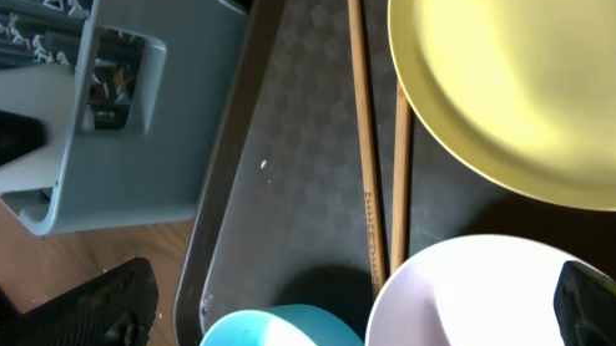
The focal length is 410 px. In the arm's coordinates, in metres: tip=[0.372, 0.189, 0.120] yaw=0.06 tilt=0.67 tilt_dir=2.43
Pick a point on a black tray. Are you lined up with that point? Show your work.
Black tray: at (277, 253)
Where the gripper would land, going straight down: (451, 235)
Offset right in the image ≈ -0.129 m
Offset up in the image ≈ -0.032 m
Image right, in the arm's axes = (cos(yaw), sin(yaw)) = (cos(0.06), sin(0.06)) = (0.998, 0.060)
Image up, in the arm's axes = (-sin(yaw), cos(yaw)) = (-0.060, 0.998)
Move = offset right × image right + offset up × image up = -0.129 × (0.998, 0.060) + (-0.032) × (-0.060, 0.998) = (-0.127, -0.040) m
New position = tip + move = (0.372, 0.189) + (-0.127, -0.040) = (0.245, 0.149) m
Distance to move = √((-0.127)² + (-0.040)²) = 0.133 m
Lined up (within 0.02 m)? 0.133 ≥ 0.02, so no
